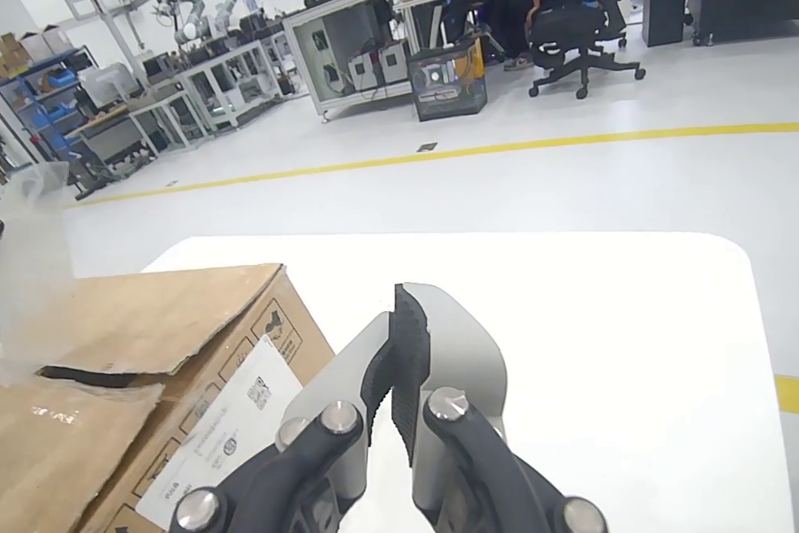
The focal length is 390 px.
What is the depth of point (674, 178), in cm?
152.1
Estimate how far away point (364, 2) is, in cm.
310.9
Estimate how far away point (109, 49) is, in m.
4.99
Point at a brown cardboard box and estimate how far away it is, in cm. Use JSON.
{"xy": [25, 477], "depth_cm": 20.5}
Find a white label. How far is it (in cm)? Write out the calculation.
Location: (241, 420)
Endpoints: (159, 525), (286, 365)
Size in the image = √((286 − 159)² + (525 − 365)²) = 204 px
Actual size ≈ 12.7 cm
Distance = focal length × actual size ÷ size in the image = 390 × 12.7 ÷ 204 = 24.3 cm
